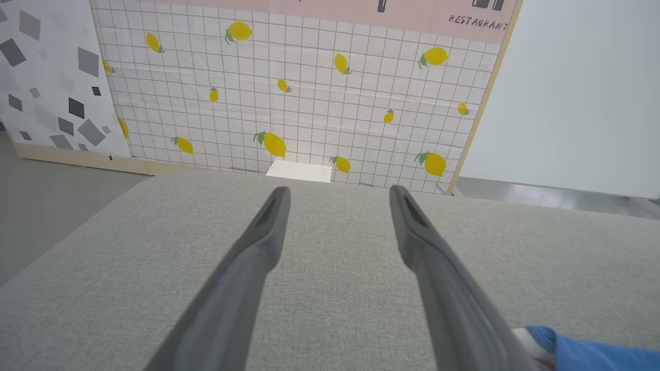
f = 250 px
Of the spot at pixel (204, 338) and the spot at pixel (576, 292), the spot at pixel (576, 292) is lower.
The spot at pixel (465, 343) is fifteen centimetres above the work surface.
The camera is twenty-one centimetres above the work surface.
